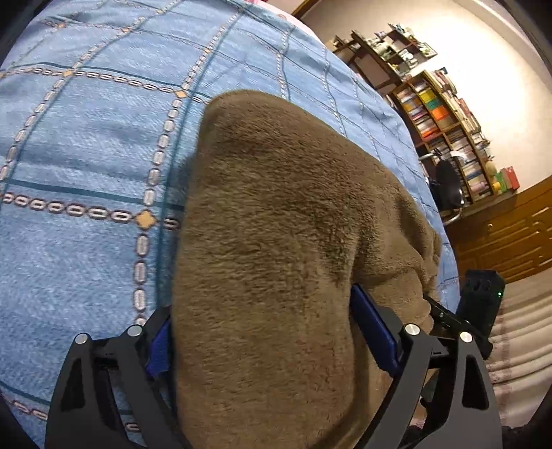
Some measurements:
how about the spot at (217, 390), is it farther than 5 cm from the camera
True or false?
True

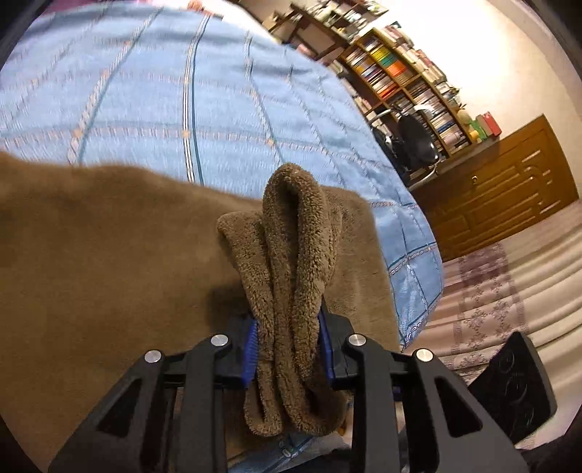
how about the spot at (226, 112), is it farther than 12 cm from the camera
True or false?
True

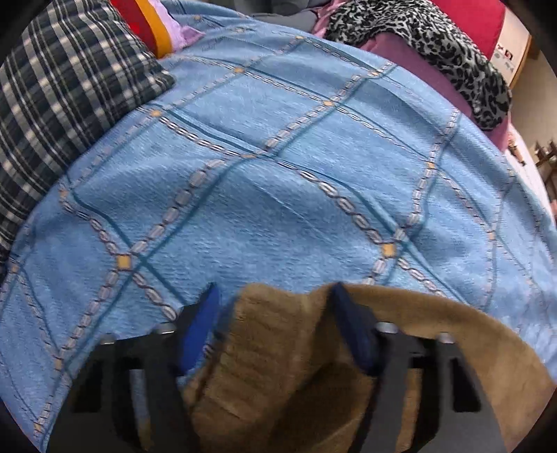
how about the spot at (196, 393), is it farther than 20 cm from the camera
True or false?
False

